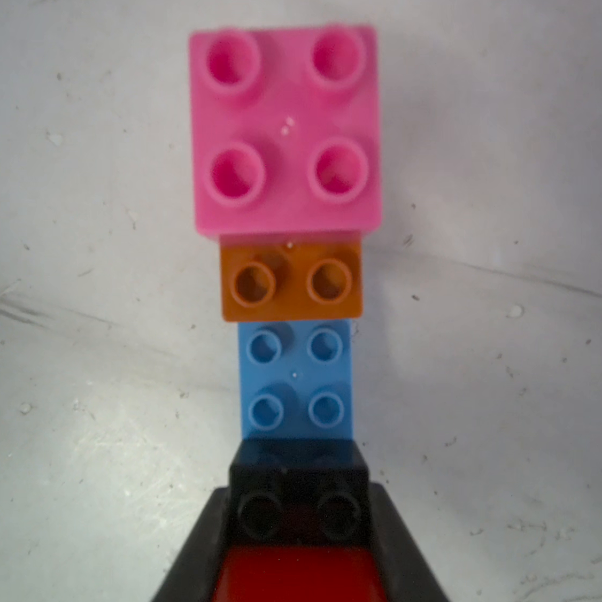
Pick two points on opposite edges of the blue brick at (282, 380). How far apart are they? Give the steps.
Real size ~ 2.9 cm
Opposite edges: (241, 382), (351, 379)
Size in pixels = sqrt((351 - 241)**2 + (382 - 379)**2) = 110 px
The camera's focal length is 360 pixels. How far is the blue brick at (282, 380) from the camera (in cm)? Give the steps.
Distance from the camera = focal length * real size / size in pixels = 360 * 2.9 / 110 = 9.5 cm
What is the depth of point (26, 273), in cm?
11.6
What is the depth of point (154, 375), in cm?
11.7
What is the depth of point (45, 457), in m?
0.12
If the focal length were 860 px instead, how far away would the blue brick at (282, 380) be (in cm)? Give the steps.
Distance from the camera = focal length * real size / size in pixels = 860 * 2.9 / 110 = 22.7 cm
